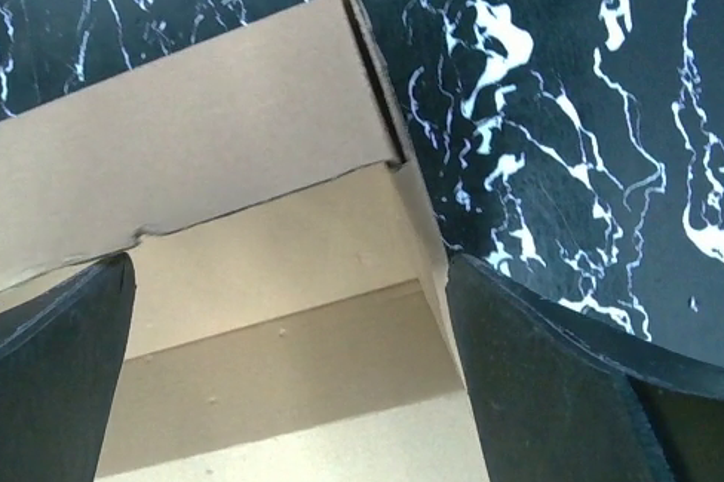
The axial distance from the jaws to the box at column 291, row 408 is 2.1 centimetres.
